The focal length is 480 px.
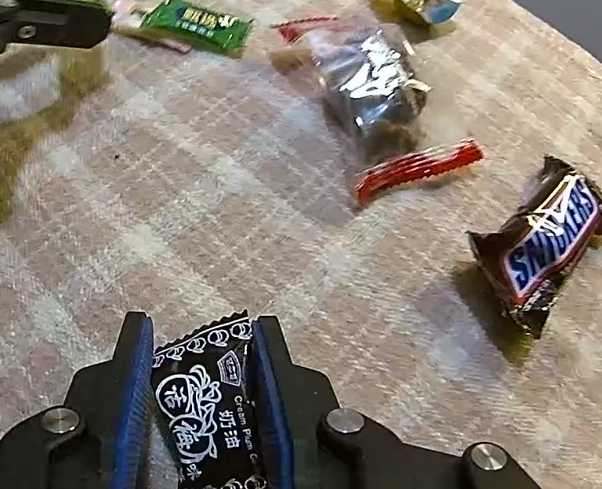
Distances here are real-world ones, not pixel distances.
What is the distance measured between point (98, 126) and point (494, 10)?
0.215 meters

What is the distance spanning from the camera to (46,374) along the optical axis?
12.4cm

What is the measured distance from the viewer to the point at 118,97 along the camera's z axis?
175 mm

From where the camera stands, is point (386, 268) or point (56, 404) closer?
point (56, 404)

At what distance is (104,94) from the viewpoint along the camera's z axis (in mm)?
175

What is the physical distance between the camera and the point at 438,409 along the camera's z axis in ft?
0.449

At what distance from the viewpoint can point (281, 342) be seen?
0.354 ft

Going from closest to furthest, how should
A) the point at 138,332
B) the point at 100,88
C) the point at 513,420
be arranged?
1. the point at 138,332
2. the point at 513,420
3. the point at 100,88

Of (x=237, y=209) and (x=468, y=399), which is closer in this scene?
(x=468, y=399)

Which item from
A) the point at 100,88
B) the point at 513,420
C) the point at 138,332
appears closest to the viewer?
the point at 138,332

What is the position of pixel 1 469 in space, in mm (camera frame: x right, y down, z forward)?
(-43, 36, 57)

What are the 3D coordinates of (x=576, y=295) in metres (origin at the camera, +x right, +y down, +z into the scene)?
(0.105, 0.020, 0.160)

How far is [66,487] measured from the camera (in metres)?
0.062

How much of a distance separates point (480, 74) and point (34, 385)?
21.8cm

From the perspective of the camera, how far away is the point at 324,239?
0.158 metres

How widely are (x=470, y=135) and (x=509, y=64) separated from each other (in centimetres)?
6.0

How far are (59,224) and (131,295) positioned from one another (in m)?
0.037

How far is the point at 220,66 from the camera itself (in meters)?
0.189

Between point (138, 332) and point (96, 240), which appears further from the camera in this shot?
point (96, 240)

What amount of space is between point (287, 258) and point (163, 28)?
0.387 ft

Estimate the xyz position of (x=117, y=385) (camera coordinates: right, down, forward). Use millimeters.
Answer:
(-34, 28, 87)

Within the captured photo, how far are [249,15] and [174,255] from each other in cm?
12.5

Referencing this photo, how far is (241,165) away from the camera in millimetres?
167
